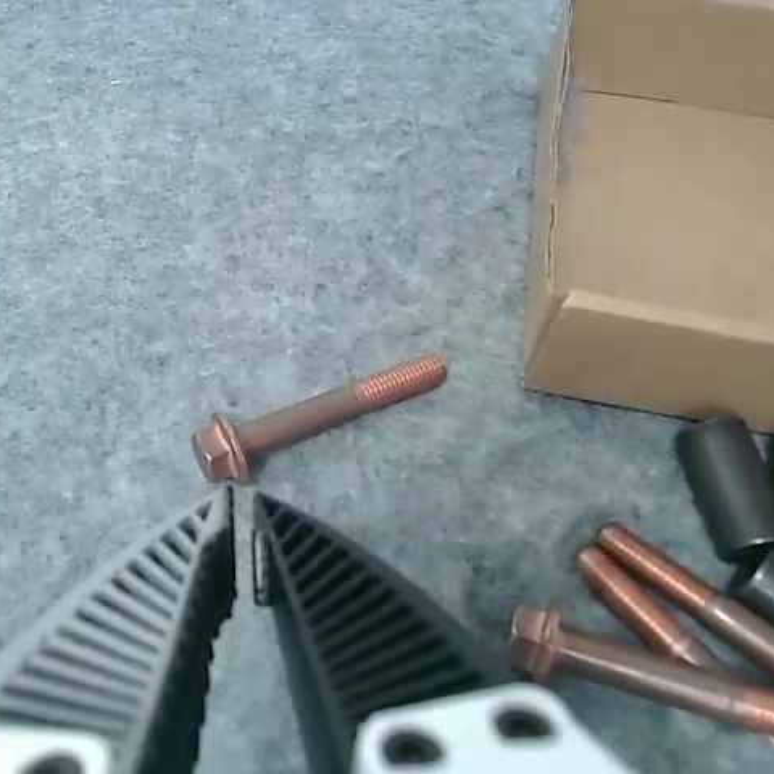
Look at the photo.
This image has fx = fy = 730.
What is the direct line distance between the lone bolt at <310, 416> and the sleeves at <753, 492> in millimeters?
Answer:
About 109 mm.
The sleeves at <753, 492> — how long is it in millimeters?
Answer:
About 33 mm.
